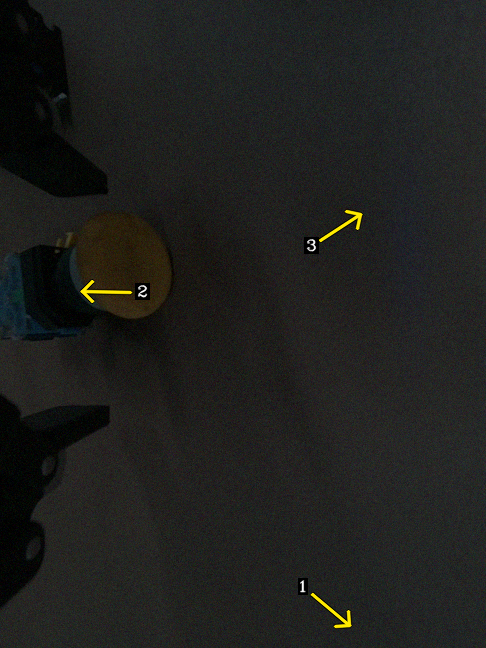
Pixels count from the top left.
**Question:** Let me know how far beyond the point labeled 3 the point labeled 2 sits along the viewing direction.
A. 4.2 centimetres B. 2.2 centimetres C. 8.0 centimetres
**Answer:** B

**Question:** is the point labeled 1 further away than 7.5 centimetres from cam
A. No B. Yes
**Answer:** B

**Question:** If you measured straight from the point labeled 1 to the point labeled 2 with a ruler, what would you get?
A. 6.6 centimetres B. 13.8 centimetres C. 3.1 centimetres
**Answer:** B

